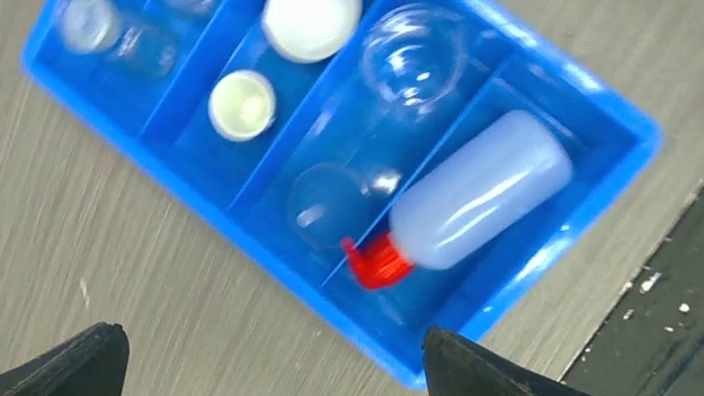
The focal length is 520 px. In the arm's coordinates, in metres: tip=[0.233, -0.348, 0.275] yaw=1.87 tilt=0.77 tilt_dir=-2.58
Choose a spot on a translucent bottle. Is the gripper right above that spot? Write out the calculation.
Translucent bottle: pixel (93, 25)
Where the gripper would land: (350, 257)
Gap right in the picture: about -0.158 m
Gap up in the picture: about 0.145 m
Picture right, in the arm's axes = (cos(yaw), sin(yaw)) = (cos(1.87), sin(1.87)) = (-0.295, 0.956)
Picture up, in the arm's axes = (-sin(yaw), cos(yaw)) = (-0.956, -0.295)
Move = gap right * picture right + gap up * picture up = -0.158 * (-0.295, 0.956) + 0.145 * (-0.956, -0.295) = (-0.092, -0.194) m
New position = tip + move = (0.233, -0.348) + (-0.092, -0.194) = (0.141, -0.542) m
Distance to move = sqrt((-0.092)^2 + (-0.194)^2) = 0.215 m
Lined up (within 0.02 m)? 0.215 >= 0.02, so no
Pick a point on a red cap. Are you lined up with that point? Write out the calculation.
Red cap: pixel (379, 266)
Where the gripper would land: (350, 257)
Gap right in the picture: about 0.019 m
Gap up in the picture: about -0.008 m
Picture right, in the arm's axes = (cos(yaw), sin(yaw)) = (cos(1.87), sin(1.87)) = (-0.295, 0.956)
Picture up, in the arm's axes = (-sin(yaw), cos(yaw)) = (-0.956, -0.295)
Move = gap right * picture right + gap up * picture up = 0.019 * (-0.295, 0.956) + (-0.008) * (-0.956, -0.295) = (0.002, 0.021) m
New position = tip + move = (0.233, -0.348) + (0.002, 0.021) = (0.235, -0.327) m
Distance to move = sqrt(0.002^2 + 0.021^2) = 0.021 m
Lined up (within 0.02 m)? 0.021 >= 0.02, so no
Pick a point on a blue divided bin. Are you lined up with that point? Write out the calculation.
Blue divided bin: pixel (489, 286)
Where the gripper would land: (350, 257)
Gap right in the picture: about 0.087 m
Gap up in the picture: about -0.015 m
Picture right, in the arm's axes = (cos(yaw), sin(yaw)) = (cos(1.87), sin(1.87)) = (-0.295, 0.956)
Picture up, in the arm's axes = (-sin(yaw), cos(yaw)) = (-0.956, -0.295)
Move = gap right * picture right + gap up * picture up = 0.087 * (-0.295, 0.956) + (-0.015) * (-0.956, -0.295) = (-0.011, 0.088) m
New position = tip + move = (0.233, -0.348) + (-0.011, 0.088) = (0.222, -0.260) m
Distance to move = sqrt((-0.011)^2 + 0.088^2) = 0.089 m
Lined up (within 0.02 m)? 0.089 >= 0.02, so no
